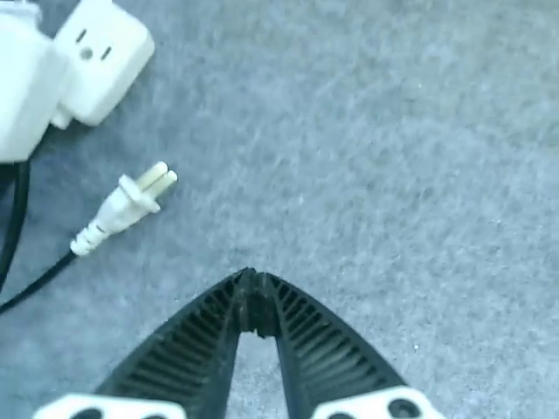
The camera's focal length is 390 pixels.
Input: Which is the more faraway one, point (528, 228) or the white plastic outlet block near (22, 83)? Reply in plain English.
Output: In this photo, of point (528, 228) and the white plastic outlet block near (22, 83), the more distant one is point (528, 228).
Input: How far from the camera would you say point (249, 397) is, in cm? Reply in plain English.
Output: The estimated depth of point (249, 397) from the camera is 19.3 centimeters.
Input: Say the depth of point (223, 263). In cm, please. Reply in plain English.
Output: From the viewpoint of this photo, point (223, 263) is 19.0 centimeters away.
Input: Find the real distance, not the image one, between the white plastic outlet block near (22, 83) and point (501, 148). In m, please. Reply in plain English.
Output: The Euclidean distance from the white plastic outlet block near (22, 83) to point (501, 148) measures 0.215 meters.
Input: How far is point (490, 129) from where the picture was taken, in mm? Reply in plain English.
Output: The z-distance from the camera to point (490, 129) is 206 millimeters.
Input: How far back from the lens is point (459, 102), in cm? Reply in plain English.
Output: The range from the camera to point (459, 102) is 20.3 centimeters.
